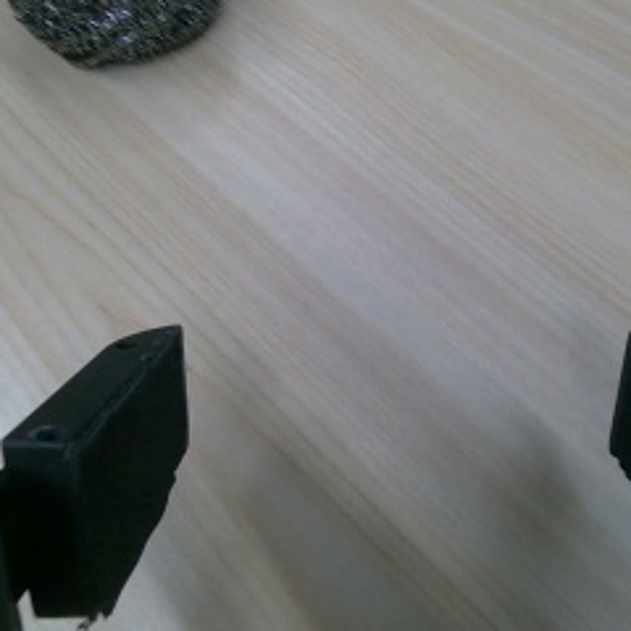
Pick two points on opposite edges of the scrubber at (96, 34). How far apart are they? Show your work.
Actual size ≈ 4.5 cm
Edges: (30, 34), (203, 34)
Size in the image = 203 - 30 = 173 px
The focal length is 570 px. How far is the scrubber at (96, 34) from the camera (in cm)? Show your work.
Distance from the camera = focal length × actual size / size in the image = 570 × 4.5 / 173 = 14.8 cm
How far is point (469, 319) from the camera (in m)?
0.130
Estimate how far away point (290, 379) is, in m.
0.126
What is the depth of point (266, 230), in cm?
13.9
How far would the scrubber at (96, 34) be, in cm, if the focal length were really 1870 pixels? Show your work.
Distance from the camera = focal length × actual size / size in the image = 1870 × 4.5 / 173 = 48.6 cm
